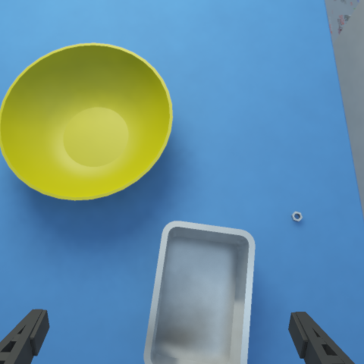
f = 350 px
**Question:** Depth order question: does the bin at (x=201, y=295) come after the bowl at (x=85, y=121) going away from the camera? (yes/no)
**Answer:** no

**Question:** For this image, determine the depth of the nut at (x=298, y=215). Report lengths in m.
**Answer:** 0.377 m

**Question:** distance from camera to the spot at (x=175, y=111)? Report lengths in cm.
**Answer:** 41.7 cm

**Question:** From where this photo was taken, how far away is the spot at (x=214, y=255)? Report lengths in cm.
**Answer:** 36.2 cm

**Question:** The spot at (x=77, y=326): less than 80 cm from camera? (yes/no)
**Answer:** yes

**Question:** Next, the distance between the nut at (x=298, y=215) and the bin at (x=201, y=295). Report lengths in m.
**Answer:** 0.136 m

